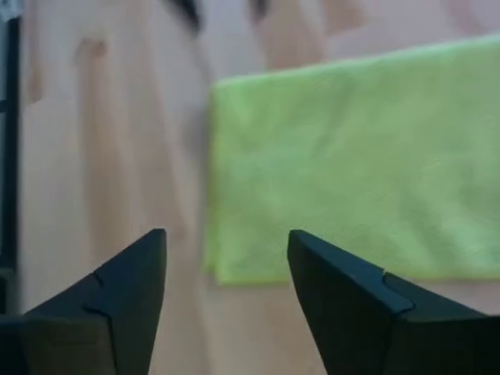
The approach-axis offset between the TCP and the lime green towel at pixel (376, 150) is 125 millimeters.
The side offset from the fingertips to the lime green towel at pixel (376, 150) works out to 105 millimeters right.
